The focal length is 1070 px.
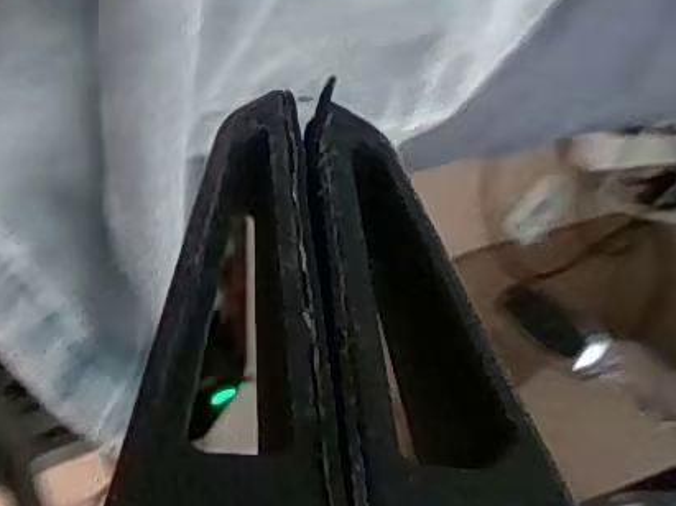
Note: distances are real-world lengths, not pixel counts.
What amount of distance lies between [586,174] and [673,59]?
1.007 meters

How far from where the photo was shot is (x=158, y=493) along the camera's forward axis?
0.275ft

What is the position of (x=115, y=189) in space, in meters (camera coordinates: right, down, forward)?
(-0.056, -0.016, 0.263)

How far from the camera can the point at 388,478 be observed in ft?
0.286

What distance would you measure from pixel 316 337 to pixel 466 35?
24.3 cm

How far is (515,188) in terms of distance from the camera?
1387mm

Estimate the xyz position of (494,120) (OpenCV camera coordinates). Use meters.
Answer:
(0.061, -0.053, 0.434)

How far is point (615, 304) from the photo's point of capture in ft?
5.318

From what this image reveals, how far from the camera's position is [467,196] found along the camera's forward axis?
4.415ft

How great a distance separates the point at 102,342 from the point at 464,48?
0.141 metres

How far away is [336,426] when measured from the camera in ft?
0.300

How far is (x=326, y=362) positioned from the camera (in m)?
0.096

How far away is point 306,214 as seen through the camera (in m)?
0.109

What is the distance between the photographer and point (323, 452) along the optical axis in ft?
0.291

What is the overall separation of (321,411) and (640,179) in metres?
1.500

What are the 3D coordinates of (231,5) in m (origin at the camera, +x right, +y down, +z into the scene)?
(-0.028, -0.064, 0.270)

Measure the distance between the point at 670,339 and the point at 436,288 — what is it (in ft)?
5.587
